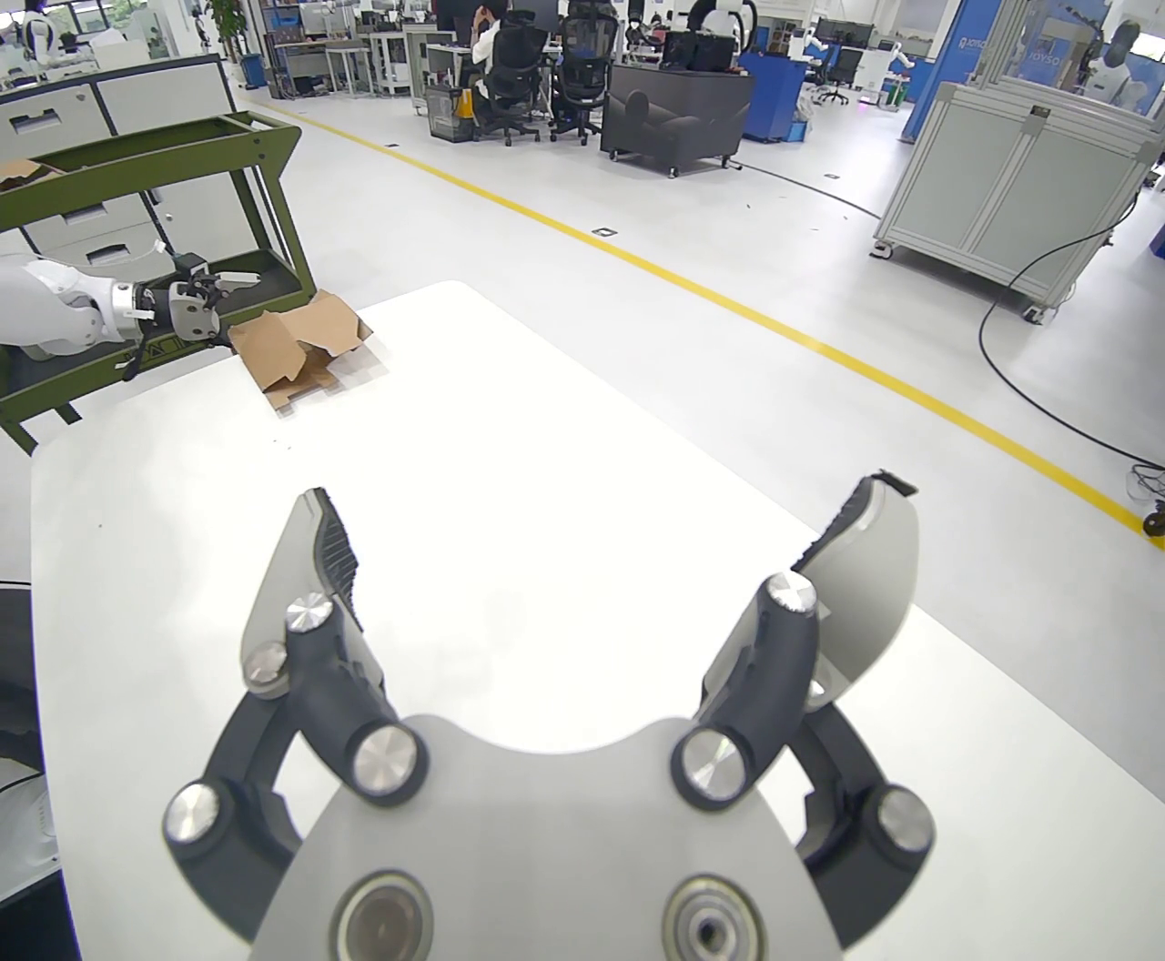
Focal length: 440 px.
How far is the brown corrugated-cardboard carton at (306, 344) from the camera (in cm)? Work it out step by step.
Physical size ≈ 14.5 cm
Endpoints: (248, 371), (360, 320)
Size in pixels = √((360 − 248)² + (371 − 320)²) = 123 px
Distance from the camera = focal length × physical size ÷ size in pixels = 440 × 14.5 ÷ 123 = 51.9 cm
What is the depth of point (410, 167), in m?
3.13
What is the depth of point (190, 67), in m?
1.17
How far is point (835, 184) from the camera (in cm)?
330.6
